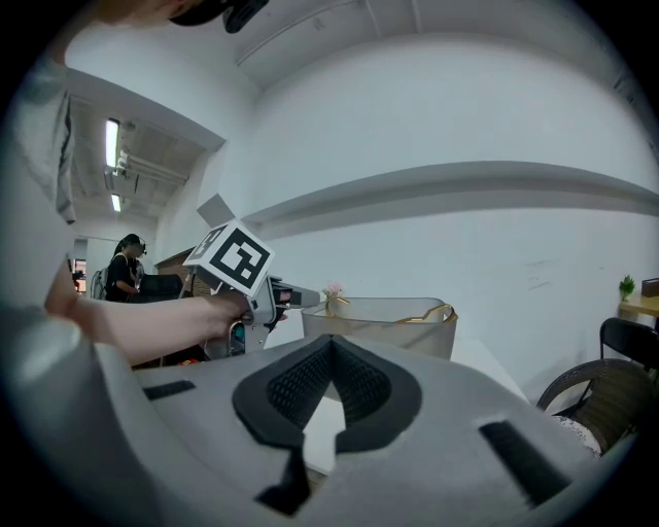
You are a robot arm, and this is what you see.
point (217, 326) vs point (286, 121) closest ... Point (217, 326)
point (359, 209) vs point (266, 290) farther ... Point (359, 209)
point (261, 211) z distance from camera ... 90.2 cm
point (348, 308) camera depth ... 56.7 cm
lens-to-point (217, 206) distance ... 91.8 cm
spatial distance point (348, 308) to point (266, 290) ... 44.4 cm
